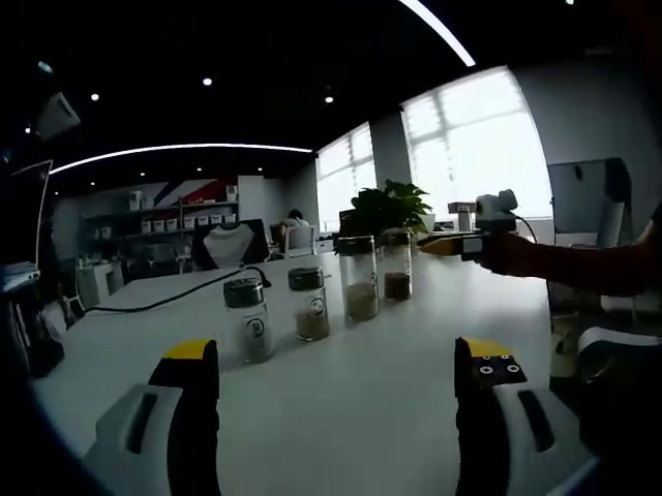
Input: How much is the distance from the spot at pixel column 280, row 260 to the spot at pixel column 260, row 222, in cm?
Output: 26.4 cm
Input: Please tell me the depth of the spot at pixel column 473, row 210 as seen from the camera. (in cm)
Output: 155.8 cm
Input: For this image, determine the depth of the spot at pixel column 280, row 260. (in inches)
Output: 45.5 in
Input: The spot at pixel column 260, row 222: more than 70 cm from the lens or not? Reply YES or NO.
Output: YES
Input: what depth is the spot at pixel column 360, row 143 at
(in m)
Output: 3.321 m
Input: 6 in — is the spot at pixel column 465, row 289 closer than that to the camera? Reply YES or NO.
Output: NO
